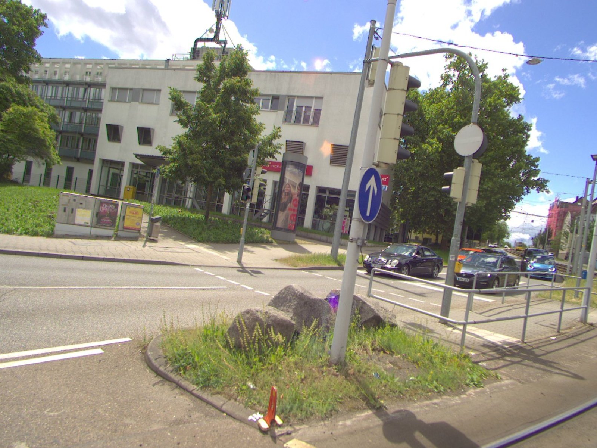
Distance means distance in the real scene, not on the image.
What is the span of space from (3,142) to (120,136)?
9.38 metres

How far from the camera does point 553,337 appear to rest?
688cm

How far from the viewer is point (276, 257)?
52.1 feet

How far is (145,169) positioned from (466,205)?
39624 mm

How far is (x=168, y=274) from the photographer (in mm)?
9539

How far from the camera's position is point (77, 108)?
48.1 m

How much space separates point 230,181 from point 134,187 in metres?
18.1

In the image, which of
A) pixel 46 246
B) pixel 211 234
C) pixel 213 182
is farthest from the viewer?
pixel 213 182

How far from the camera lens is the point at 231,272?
37.2ft

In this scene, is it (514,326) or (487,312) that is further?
(487,312)

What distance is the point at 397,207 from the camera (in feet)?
147

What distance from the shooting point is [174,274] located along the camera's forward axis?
32.1ft

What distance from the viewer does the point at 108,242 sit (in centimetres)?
1358

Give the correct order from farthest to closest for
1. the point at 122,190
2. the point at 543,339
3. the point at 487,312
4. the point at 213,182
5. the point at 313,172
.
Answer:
1. the point at 122,190
2. the point at 313,172
3. the point at 213,182
4. the point at 487,312
5. the point at 543,339

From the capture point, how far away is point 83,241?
43.3ft

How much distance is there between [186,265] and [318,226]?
2031 cm

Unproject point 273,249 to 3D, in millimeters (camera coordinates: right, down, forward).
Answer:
(-1184, 1174, 17754)

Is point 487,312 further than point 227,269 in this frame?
No

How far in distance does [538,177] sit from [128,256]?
32866 mm

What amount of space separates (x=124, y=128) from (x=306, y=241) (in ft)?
79.2

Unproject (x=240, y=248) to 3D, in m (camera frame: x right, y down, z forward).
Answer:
(-2.56, 1.06, 16.64)

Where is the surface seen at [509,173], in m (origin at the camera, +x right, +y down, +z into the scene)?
(16.46, -3.80, 28.09)

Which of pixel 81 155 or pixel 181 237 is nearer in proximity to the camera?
pixel 181 237
